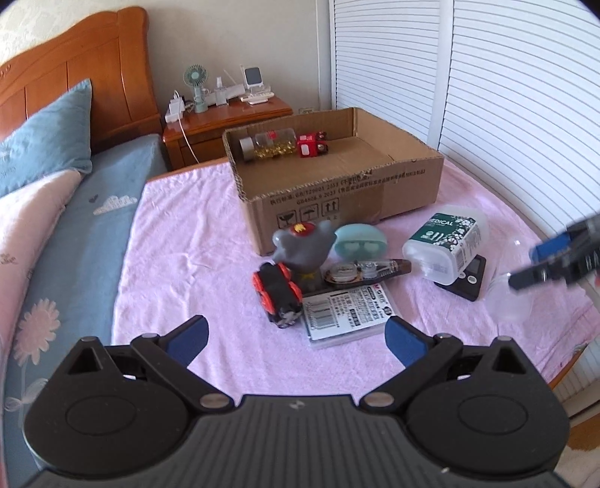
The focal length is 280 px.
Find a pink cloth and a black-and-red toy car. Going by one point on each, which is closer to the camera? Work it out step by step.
Pink cloth: at (190, 259), depth: about 30.9 cm
Black-and-red toy car: at (280, 294), depth: about 21.6 cm
Depths: 21.6 < 30.9
Closer: black-and-red toy car
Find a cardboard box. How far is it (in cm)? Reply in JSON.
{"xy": [378, 172], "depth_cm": 27.7}
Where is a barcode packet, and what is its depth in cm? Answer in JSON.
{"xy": [344, 315], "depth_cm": 23.4}
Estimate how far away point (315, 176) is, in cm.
39.2
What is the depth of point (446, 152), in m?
0.657
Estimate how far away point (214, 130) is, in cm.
86.7
